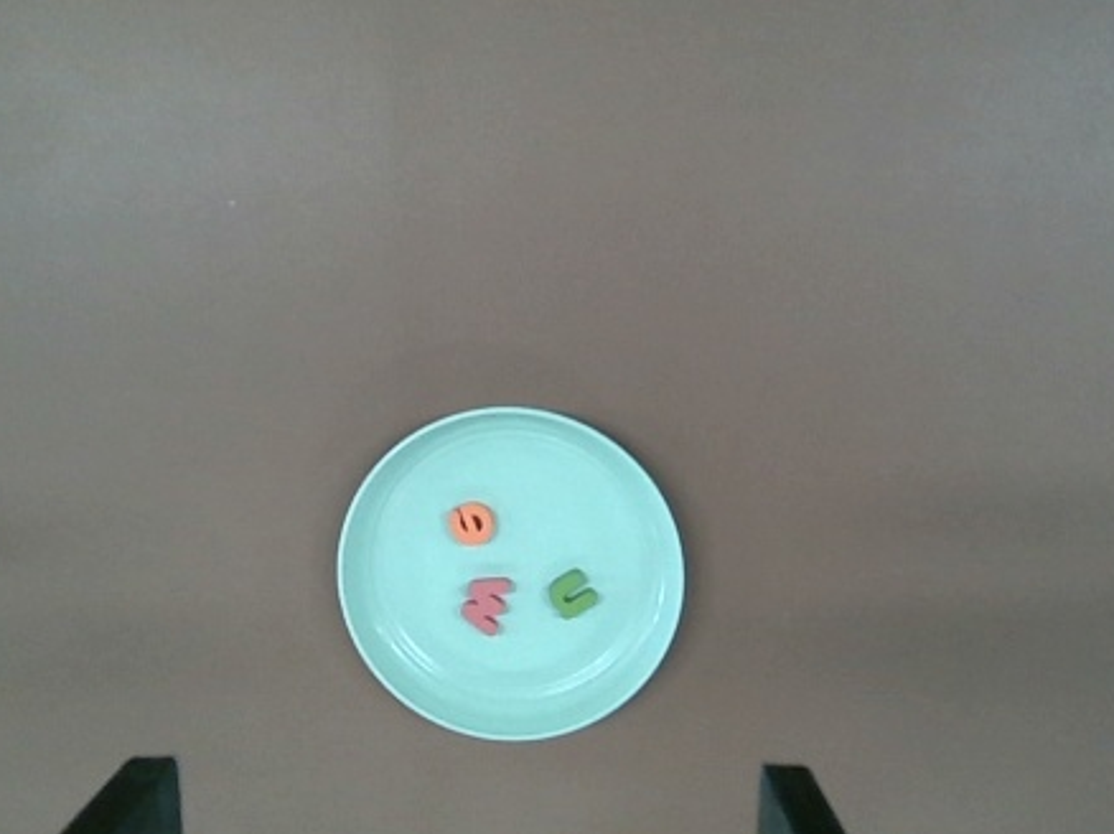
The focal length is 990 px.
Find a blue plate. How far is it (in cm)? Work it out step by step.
Location: (550, 659)
Edges: (339, 573), (682, 573)
Span in pixels = 682 - 339 = 343 px
Actual span ≈ 19.7 cm
Distance from the camera = focal length · actual span / span in pixels = 990 · 19.7 / 343 = 56.9 cm
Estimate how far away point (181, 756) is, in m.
0.62
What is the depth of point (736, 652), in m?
0.58
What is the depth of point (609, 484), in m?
0.56
